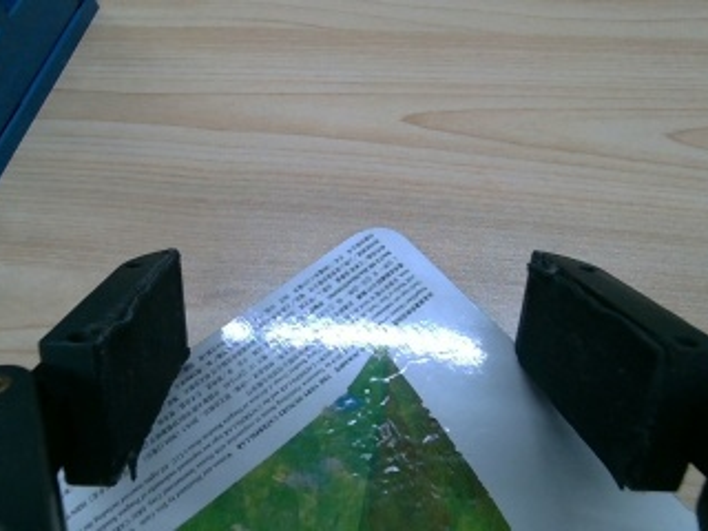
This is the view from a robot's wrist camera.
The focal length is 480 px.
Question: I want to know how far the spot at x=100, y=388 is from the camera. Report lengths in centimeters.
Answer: Approx. 6.2 centimeters

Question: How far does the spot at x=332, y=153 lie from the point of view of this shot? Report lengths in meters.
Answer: Approx. 0.144 meters

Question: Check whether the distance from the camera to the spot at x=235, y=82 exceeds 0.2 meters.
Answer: No

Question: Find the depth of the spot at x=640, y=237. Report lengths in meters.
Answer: Approx. 0.133 meters

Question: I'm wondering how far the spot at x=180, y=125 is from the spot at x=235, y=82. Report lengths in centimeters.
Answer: Approx. 2.4 centimeters

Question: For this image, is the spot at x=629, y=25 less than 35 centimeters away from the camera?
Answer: Yes

